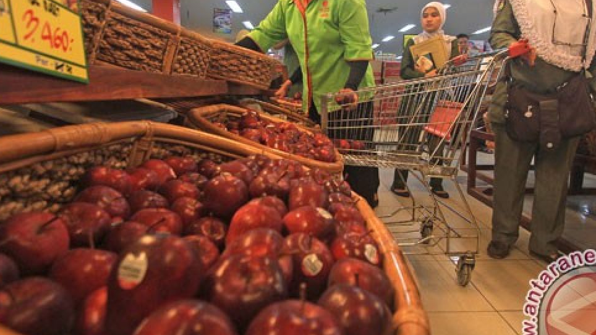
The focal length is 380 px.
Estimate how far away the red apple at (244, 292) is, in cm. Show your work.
Opposite edges: (216, 306), (277, 259)
Physical size ≈ 10.6 cm
Size in the image = sqrt((277 - 216)^2 + (306 - 259)^2) = 77 px
Distance = focal length * physical size / size in the image = 380 * 10.6 / 77 = 52.3 cm
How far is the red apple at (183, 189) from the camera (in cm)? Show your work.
Opposite edges: (161, 192), (199, 188)
Physical size ≈ 9.6 cm
Size in the image = sqrt((199 - 161)^2 + (192 - 188)^2) = 38 px
Distance = focal length * physical size / size in the image = 380 * 9.6 / 38 = 96.0 cm
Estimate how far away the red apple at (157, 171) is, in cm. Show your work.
Opposite edges: (148, 160), (171, 179)
Physical size ≈ 8.4 cm
Size in the image = sqrt((171 - 148)^2 + (179 - 160)^2) = 30 px
Distance = focal length * physical size / size in the image = 380 * 8.4 / 30 = 106.4 cm
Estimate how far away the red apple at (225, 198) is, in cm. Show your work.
Opposite edges: (209, 212), (243, 179)
Physical size ≈ 11.2 cm
Size in the image = sqrt((243 - 209)^2 + (212 - 179)^2) = 47 px
Distance = focal length * physical size / size in the image = 380 * 11.2 / 47 = 90.6 cm
